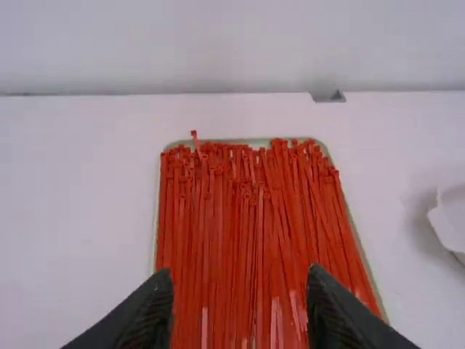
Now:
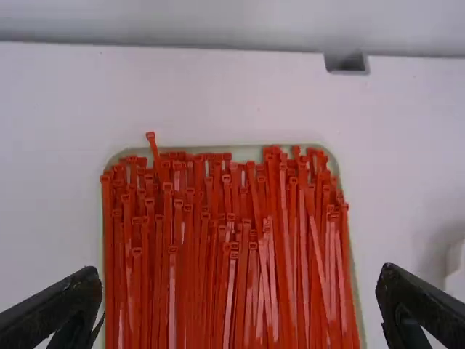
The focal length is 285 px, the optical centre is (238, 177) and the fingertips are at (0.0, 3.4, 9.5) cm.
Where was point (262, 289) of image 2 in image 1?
[276, 226]
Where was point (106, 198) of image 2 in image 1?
[163, 165]
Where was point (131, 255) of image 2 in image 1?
[178, 199]
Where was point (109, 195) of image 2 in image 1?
[165, 164]
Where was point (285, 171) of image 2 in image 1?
[287, 152]
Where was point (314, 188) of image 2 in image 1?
[310, 163]
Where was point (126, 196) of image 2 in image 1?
[176, 166]
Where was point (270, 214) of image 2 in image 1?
[279, 178]
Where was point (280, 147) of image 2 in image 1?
[283, 139]
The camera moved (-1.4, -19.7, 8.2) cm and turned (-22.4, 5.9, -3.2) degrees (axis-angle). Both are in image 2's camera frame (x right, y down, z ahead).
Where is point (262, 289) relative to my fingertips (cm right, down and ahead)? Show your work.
Same point in image 1: (276, 226)
Lens distortion: small
Corrected for the turn = (276, 226) rotated by (22.4, -5.9, 3.2) degrees = (247, 114)
Disparity in y = 114 - 289 = -175 px
Pixels from centre = 114 - 177 = -63 px
Depth = (focal length × move down - pixels from centre × move ahead) / disparity = (285 × (-19.7) - (-63) × 8.2) / (-175) = (-5614.5 - (-516.6)) / (-175) = -5097.9 / (-175) = 29.1 cm
Right of the camera ≈ 2.5 cm
Down from the camera ≈ 11.6 cm
From the fingertips = (right, down, depth) - fingertips = (2.5, 11.6, 29.1) - (0.0, 3.4, 9.5) = (2.5, 8.2, 19.6) cm
Between the fingers? no
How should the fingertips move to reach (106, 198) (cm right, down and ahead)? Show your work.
Same point in image 1: (163, 165)
Lens distortion: small
Corrected for the turn = (163, 165) rotated by (22.4, -5.9, 3.2) degrees = (125, 37)
Disparity in y = 37 - 198 = -161 px
Pixels from centre = 37 - 177 = -140 px
Depth = (focal length × move down - pixels from centre × move ahead) / disparity = (285 × (-19.7) - (-140) × 8.2) / (-161) = (-5614.5 - (-1148)) / (-161) = -4466.5 / (-161) = 27.7 cm
Right of the camera ≈ -13.0 cm
Down from the camera ≈ 2.1 cm
From the fingertips = (right, down, depth) - fingertips = (-13.0, 2.1, 27.7) - (0.0, 3.4, 9.5) = (-13.0, -1.3, 18.2) cm
Between the fingers? no
